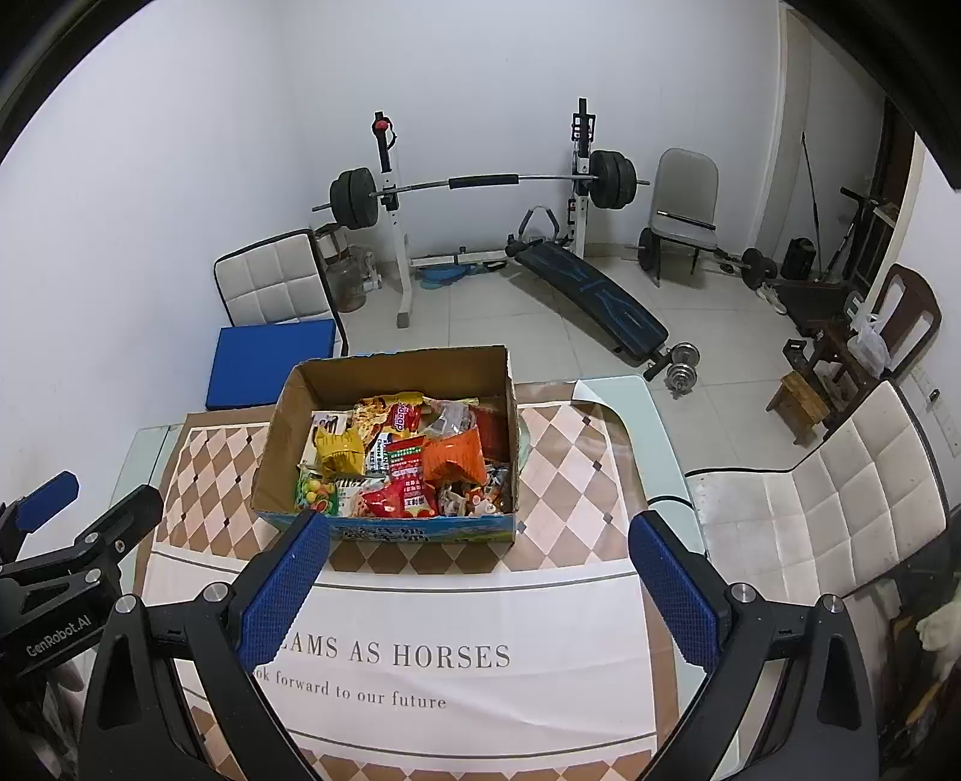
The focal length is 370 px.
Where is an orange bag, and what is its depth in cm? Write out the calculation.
Pixel: (451, 459)
Endpoints: (422, 464), (483, 455)
Size in the image = √((483 − 422)² + (464 − 455)²) = 62 px
True size ≈ 7.6 cm
Depth = focal length × true size / size in the image = 370 × 7.6 / 62 = 45.4 cm
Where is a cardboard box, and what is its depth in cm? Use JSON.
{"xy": [445, 372], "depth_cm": 54.8}
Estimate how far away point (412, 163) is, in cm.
165.2
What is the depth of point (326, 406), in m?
0.592
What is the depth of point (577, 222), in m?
1.815
